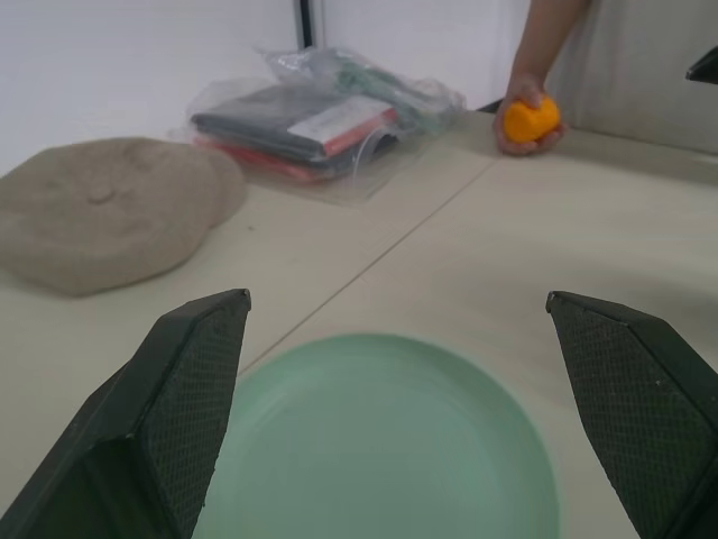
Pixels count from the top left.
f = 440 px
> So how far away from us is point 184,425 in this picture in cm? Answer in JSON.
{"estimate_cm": 6.8}
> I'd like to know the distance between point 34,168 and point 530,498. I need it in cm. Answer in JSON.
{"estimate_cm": 50.8}
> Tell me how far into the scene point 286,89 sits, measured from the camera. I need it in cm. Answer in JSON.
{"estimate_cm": 62.3}
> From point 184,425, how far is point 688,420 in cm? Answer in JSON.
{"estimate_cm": 7.3}
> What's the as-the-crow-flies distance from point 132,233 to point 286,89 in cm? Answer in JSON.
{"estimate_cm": 33.3}
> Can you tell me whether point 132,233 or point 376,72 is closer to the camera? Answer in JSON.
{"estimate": "point 132,233"}
